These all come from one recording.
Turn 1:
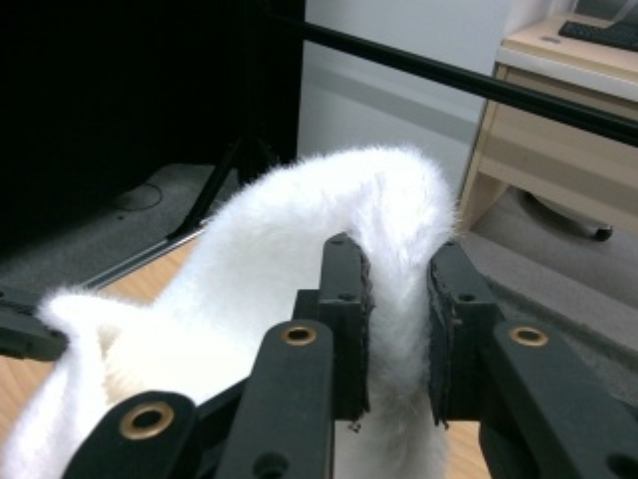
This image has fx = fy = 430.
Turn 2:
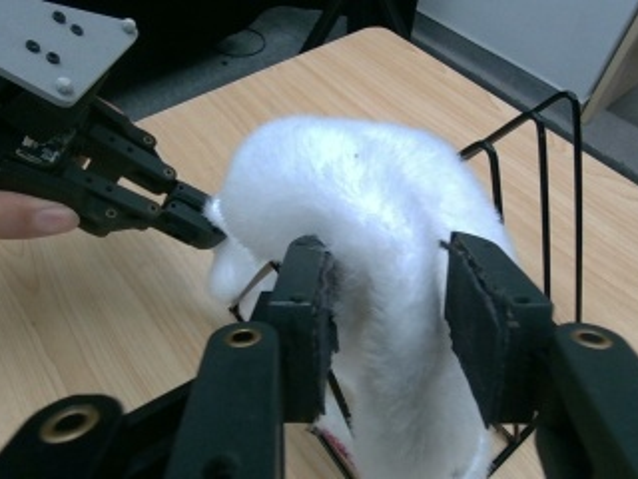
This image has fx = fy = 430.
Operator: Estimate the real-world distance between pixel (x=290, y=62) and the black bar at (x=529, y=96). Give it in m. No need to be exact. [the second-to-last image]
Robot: Roughly 0.7 metres
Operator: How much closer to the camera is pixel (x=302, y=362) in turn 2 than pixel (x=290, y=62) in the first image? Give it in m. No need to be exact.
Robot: 1.3 metres
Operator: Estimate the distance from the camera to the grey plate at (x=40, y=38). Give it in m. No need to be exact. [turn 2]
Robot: Roughly 0.2 metres
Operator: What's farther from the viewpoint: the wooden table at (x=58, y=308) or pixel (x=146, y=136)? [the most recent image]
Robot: The wooden table at (x=58, y=308)
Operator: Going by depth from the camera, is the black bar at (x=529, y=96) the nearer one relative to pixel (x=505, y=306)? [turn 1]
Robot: Yes
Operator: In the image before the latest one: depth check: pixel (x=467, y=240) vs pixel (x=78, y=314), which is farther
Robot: Pixel (x=467, y=240)
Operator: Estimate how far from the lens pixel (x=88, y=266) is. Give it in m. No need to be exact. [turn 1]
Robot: Roughly 1.5 metres
